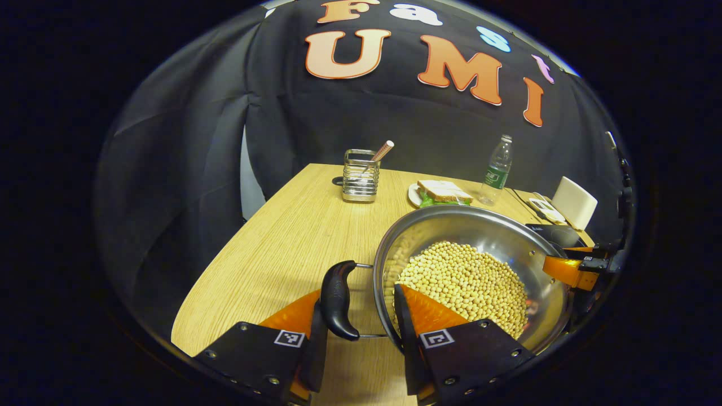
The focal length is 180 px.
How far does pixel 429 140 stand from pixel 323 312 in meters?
0.681

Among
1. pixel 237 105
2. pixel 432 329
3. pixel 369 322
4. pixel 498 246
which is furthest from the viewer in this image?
pixel 237 105

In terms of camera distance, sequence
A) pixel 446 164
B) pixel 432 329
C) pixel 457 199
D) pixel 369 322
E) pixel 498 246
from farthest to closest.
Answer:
pixel 446 164 → pixel 457 199 → pixel 498 246 → pixel 369 322 → pixel 432 329

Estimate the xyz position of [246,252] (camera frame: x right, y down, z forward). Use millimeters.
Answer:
(-170, 77, 218)

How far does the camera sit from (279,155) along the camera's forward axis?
2.163 ft

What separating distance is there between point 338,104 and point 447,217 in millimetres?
585

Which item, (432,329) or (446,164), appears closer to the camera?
(432,329)

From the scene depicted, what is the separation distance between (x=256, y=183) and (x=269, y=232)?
0.498m

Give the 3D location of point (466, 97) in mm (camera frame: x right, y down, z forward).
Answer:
(383, -450, 464)

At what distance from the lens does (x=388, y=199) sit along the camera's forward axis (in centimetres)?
40.2

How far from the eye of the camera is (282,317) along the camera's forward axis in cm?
8.9

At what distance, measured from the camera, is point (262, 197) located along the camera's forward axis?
2.256 feet

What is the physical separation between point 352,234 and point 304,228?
7.9 centimetres

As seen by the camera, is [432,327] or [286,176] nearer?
[432,327]

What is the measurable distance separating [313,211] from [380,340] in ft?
0.873

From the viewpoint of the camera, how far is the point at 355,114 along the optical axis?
0.583 metres

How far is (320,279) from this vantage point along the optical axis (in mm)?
201

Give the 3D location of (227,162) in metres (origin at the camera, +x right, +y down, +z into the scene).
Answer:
(-0.465, -0.169, 0.478)

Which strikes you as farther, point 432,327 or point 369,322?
point 369,322

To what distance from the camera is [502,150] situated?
343mm

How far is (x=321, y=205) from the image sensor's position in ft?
1.149

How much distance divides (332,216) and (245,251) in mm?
167

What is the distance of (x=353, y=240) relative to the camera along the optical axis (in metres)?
0.273
